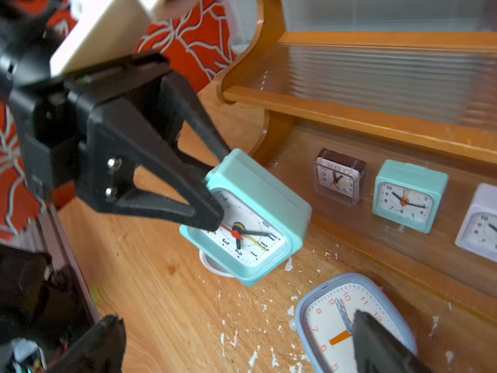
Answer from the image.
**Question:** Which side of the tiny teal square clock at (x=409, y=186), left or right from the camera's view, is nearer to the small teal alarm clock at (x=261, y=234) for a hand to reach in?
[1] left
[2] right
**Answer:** 1

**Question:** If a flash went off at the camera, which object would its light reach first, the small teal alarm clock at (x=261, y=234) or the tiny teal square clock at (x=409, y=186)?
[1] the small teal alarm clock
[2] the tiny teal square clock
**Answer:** 1

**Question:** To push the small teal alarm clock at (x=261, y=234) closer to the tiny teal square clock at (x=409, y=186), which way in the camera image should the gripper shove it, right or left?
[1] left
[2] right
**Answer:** 2

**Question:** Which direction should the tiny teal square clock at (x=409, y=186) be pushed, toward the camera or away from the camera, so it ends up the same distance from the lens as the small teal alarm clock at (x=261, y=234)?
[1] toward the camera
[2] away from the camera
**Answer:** 1

